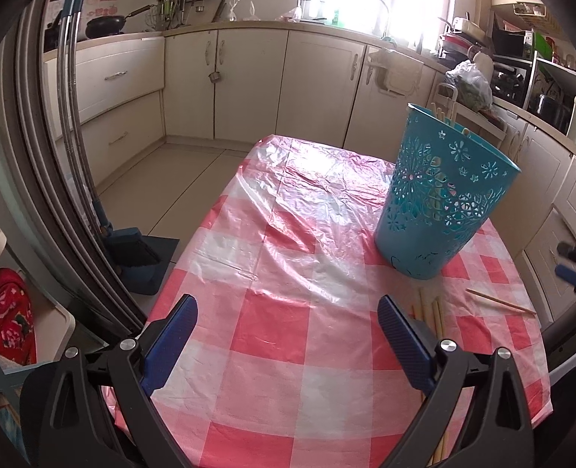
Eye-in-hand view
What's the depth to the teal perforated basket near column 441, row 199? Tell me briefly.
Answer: 15.8 centimeters.
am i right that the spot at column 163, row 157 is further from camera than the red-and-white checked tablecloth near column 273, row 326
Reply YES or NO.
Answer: YES
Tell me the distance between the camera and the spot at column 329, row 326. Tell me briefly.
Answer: Around 17.4 centimeters.
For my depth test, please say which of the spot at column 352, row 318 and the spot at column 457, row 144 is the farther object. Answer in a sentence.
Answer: The spot at column 352, row 318 is the more distant one.
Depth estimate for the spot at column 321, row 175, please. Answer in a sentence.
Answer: The camera is 34.6 centimeters from the spot at column 321, row 175.
